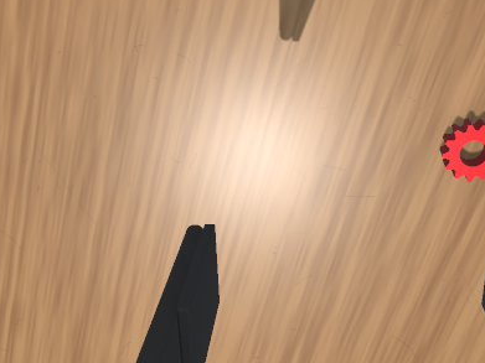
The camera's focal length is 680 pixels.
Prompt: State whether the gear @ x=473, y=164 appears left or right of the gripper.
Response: right

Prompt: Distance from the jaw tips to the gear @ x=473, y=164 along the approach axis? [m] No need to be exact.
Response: 0.10 m

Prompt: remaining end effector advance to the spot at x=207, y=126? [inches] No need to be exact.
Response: 4 in

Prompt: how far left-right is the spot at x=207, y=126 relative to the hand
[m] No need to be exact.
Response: left by 0.05 m

